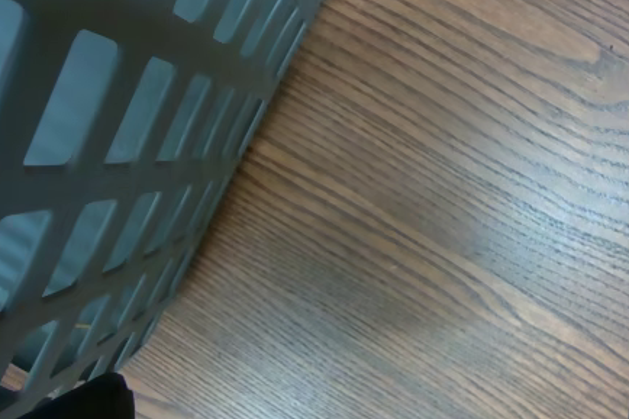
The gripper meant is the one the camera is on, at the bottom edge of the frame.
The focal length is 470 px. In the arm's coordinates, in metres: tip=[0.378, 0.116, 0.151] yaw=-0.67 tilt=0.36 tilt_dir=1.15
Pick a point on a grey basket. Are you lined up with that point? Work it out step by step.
Grey basket: pixel (45, 276)
Where the gripper would land: (401, 266)
Error right in the picture: about -0.077 m
Error up in the picture: about 0.022 m (measured in the arm's xy plane; from this camera angle, the point appears below the landing spot)
Picture right, in the arm's axes = (cos(yaw), sin(yaw)) = (cos(-0.67), sin(-0.67)) = (0.784, -0.621)
Picture up, in the arm's axes = (-sin(yaw), cos(yaw)) = (0.621, 0.784)
Move = error right * picture right + error up * picture up = -0.077 * (0.784, -0.621) + 0.022 * (0.621, 0.784) = (-0.047, 0.065) m
Goal = tip + move = (0.378, 0.116) + (-0.047, 0.065) = (0.331, 0.181) m
Length of the move = sqrt((-0.047)^2 + 0.065^2) = 0.080 m
Lined up (within 0.02 m)? 0.080 >= 0.02, so no
